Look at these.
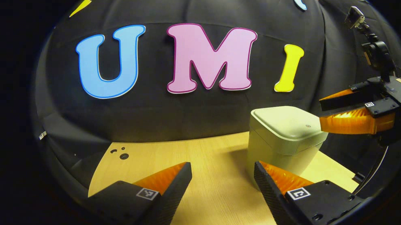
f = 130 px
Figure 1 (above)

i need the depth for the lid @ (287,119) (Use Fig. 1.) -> 0.293 m
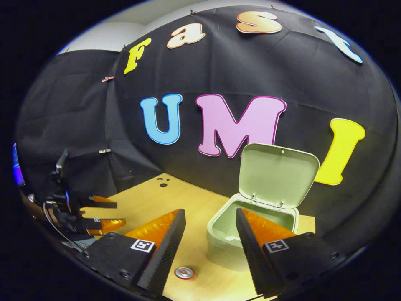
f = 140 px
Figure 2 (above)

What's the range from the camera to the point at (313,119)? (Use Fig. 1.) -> 0.269 m
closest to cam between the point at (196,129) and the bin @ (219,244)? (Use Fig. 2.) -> the bin @ (219,244)
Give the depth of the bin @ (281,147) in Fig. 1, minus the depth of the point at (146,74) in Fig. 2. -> -0.395 m
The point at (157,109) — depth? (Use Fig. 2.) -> 0.688 m
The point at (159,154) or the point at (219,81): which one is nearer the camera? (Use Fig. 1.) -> the point at (219,81)
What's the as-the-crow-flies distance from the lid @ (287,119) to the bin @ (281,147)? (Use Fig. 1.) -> 0.115 m
